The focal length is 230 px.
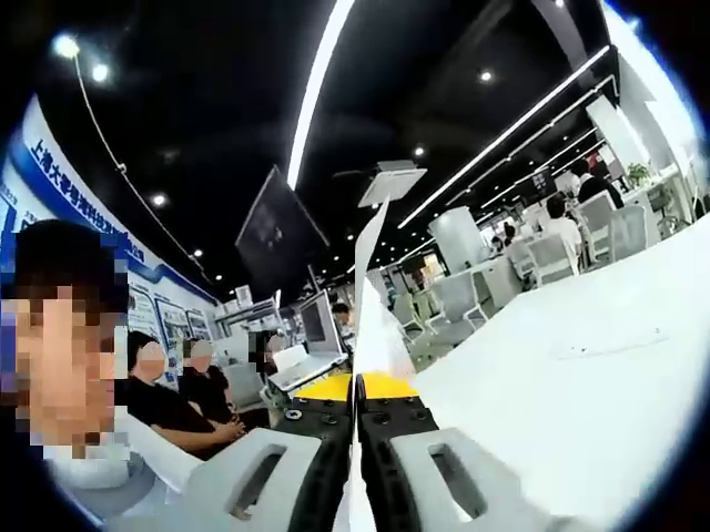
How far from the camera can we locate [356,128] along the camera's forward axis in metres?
2.48

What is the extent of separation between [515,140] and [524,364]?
541.2cm

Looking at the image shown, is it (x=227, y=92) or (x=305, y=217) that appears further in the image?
(x=227, y=92)

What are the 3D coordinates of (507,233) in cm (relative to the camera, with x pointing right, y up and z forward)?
(250.0, 60.0, 323.0)

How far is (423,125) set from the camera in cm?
274.4

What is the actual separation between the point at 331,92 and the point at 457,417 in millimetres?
2564

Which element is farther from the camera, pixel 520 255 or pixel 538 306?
pixel 520 255

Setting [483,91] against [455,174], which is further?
[455,174]

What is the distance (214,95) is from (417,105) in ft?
7.59

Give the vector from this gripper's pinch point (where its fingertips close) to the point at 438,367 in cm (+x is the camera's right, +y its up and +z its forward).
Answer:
(26.1, -26.5, 55.6)

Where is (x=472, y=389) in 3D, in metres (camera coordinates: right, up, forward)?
(0.274, -0.283, 0.449)

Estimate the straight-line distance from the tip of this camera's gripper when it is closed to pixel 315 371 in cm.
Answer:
67.5

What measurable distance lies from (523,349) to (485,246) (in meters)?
6.99

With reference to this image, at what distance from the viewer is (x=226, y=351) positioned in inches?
153.67

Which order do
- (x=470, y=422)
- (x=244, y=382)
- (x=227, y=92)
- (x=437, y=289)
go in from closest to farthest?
(x=470, y=422) → (x=227, y=92) → (x=244, y=382) → (x=437, y=289)

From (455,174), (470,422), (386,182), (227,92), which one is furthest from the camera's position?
(455,174)

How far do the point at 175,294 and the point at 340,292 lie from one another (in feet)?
12.98

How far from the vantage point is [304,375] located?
28.78 inches

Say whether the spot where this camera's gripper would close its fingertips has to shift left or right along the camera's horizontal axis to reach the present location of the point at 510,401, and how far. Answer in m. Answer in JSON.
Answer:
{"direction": "right", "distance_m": 0.285}

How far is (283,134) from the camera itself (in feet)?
7.15

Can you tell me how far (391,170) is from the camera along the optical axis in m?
3.05

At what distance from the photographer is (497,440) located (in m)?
0.24

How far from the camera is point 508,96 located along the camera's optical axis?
2239mm

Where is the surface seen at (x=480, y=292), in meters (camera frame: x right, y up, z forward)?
(2.291, -0.410, 3.829)

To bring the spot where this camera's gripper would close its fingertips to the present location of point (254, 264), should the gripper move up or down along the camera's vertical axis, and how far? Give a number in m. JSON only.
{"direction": "up", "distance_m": 0.082}

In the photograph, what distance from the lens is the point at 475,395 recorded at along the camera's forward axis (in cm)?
41.7

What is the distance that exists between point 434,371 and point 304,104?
1.91 metres
